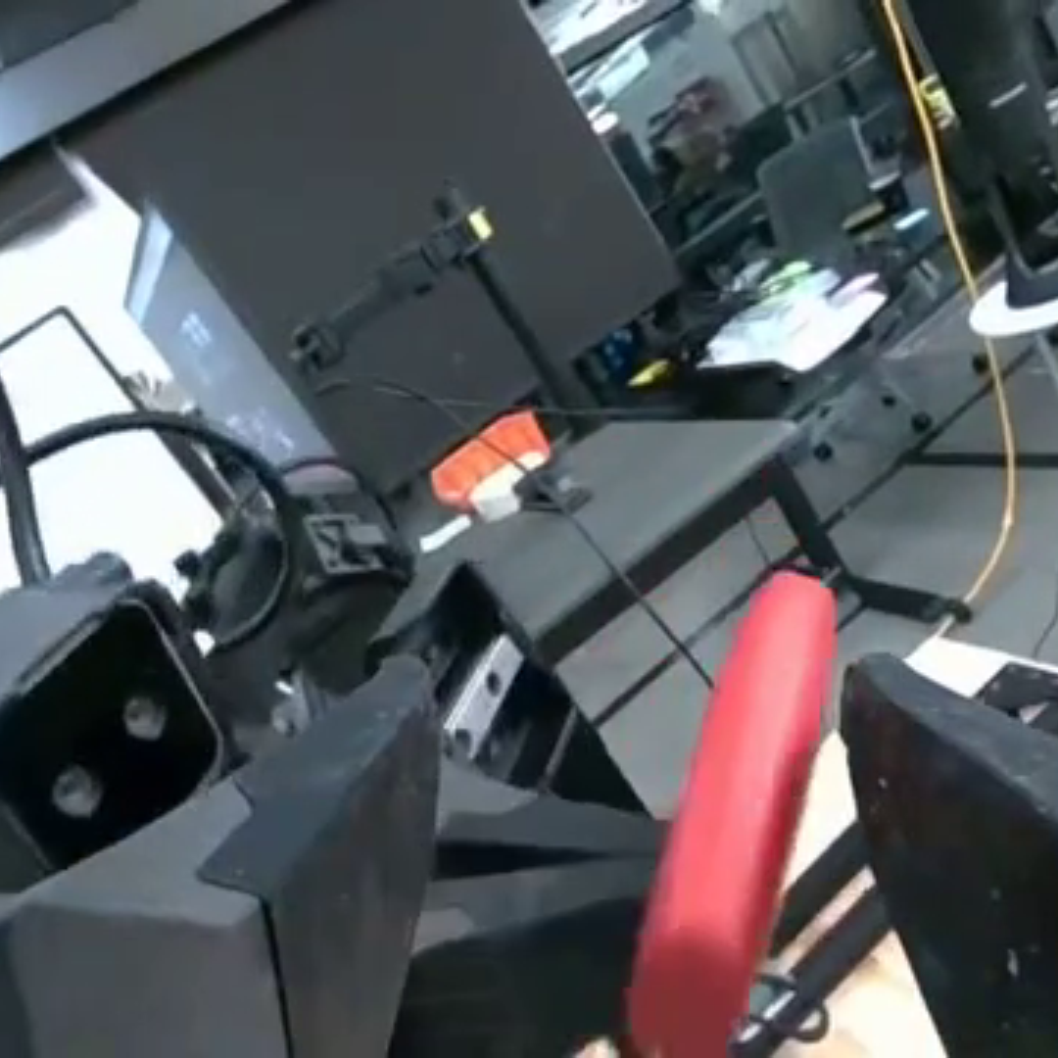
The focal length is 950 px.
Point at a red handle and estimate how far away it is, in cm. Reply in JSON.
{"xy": [753, 771], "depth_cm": 10.8}
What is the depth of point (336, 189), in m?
2.935
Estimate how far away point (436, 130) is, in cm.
304.2
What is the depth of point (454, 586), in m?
0.241
